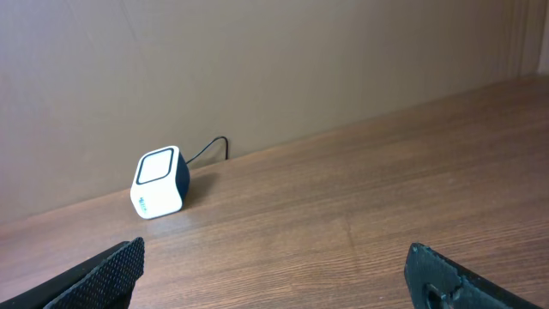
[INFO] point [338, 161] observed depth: 49.9 centimetres
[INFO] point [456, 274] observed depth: 7.0 centimetres
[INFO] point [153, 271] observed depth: 38.8 centimetres
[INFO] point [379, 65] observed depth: 57.1 centimetres
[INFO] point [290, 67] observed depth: 57.1 centimetres
